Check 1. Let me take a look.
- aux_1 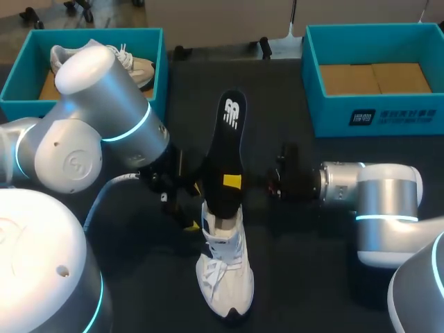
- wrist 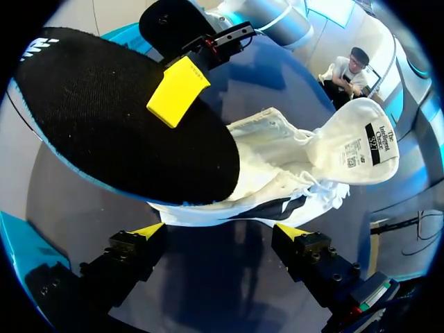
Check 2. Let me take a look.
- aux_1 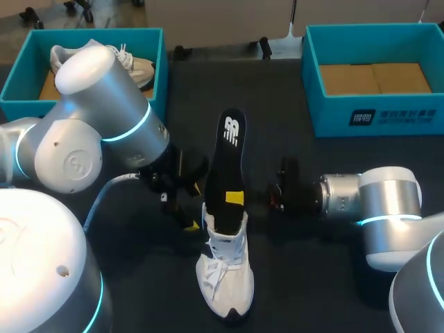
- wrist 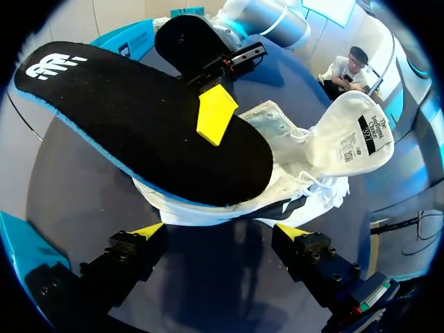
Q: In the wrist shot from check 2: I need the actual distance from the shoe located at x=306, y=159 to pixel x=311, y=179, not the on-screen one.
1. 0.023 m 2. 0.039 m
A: 2. 0.039 m
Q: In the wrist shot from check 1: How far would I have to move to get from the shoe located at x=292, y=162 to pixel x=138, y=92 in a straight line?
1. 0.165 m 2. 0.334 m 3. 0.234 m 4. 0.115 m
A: 1. 0.165 m
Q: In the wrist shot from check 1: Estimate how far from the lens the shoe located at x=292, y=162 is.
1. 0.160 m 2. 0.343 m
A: 1. 0.160 m
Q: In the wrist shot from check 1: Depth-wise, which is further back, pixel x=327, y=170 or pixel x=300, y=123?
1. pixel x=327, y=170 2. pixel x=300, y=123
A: 2. pixel x=300, y=123
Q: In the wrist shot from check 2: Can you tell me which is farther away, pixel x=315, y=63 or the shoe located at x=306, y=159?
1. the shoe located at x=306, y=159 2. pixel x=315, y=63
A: 2. pixel x=315, y=63
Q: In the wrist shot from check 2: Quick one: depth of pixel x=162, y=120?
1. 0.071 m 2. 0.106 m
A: 1. 0.071 m
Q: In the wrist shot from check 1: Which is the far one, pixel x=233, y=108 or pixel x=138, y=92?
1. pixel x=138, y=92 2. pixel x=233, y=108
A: 2. pixel x=233, y=108
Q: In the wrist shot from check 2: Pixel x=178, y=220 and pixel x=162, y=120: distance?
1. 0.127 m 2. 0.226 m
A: 1. 0.127 m
